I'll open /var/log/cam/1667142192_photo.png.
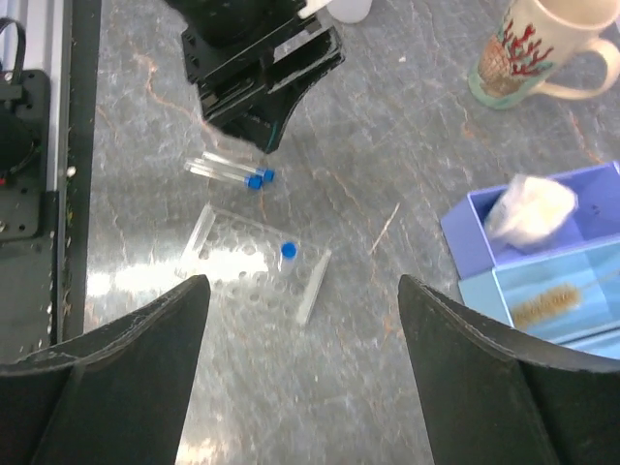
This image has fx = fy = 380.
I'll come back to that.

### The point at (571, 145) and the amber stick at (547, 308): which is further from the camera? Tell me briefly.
That's the point at (571, 145).

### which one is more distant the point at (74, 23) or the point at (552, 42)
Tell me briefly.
The point at (74, 23) is the farther one.

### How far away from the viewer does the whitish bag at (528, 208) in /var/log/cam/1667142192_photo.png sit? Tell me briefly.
About 14.9 in.

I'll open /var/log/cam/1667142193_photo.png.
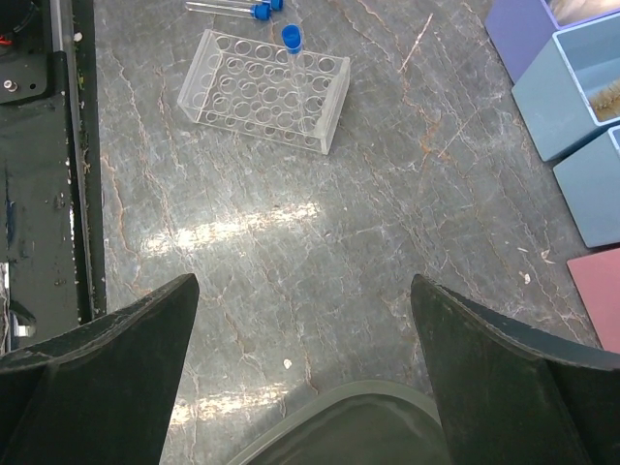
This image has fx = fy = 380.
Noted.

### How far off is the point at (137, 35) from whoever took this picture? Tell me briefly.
Roughly 14.9 in from the viewpoint.

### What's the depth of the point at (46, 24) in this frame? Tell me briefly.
I'd say 15.2 in.

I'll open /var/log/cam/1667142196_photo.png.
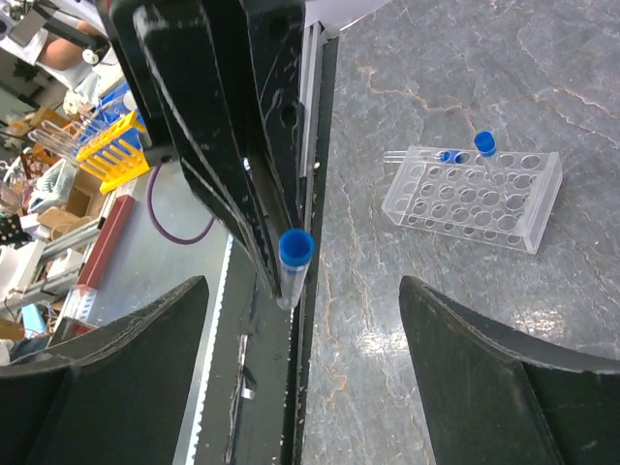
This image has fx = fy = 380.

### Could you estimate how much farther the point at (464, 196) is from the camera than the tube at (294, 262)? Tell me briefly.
Roughly 8.5 in.

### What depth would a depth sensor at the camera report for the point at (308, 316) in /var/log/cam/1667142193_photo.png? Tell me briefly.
12.2 in.

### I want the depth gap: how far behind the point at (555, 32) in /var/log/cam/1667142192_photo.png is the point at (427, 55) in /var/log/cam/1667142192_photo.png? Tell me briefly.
Around 5.5 in, I think.

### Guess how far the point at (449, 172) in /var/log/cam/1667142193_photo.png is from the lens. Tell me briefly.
About 12.7 in.

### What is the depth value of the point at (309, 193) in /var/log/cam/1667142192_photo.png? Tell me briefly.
It's about 16.6 in away.

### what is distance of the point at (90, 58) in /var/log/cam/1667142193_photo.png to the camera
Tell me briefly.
I'd say 15.1 in.

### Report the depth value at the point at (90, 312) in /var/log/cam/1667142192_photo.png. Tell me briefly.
About 14.4 in from the camera.

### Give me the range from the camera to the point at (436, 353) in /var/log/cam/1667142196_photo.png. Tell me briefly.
Its depth is about 4.1 in.

